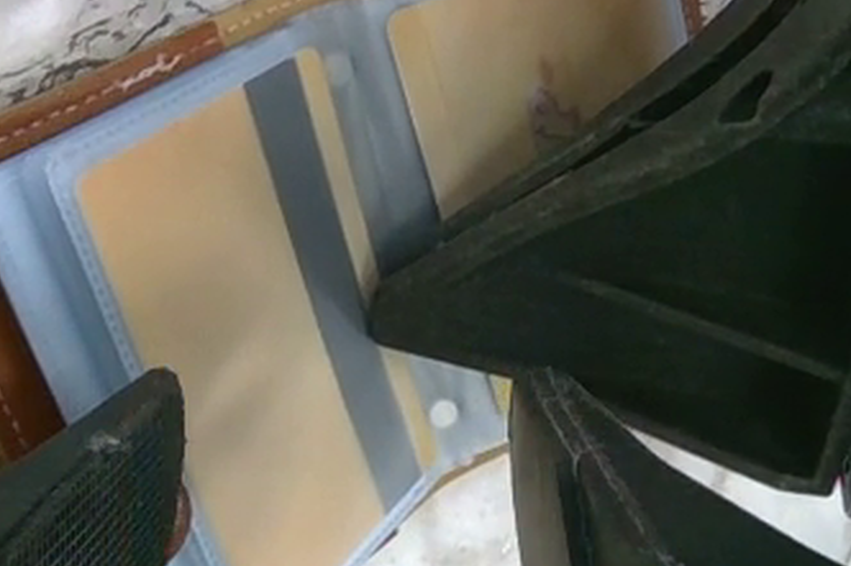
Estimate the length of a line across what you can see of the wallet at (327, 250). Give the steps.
Actual size: about 9.6 cm
Edges: (222, 14), (432, 484)
Size in pixels = sqrt((432 - 222)^2 + (484 - 14)^2) = 515 px
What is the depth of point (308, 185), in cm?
18.5
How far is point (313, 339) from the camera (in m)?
0.19
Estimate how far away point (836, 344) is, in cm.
16.4
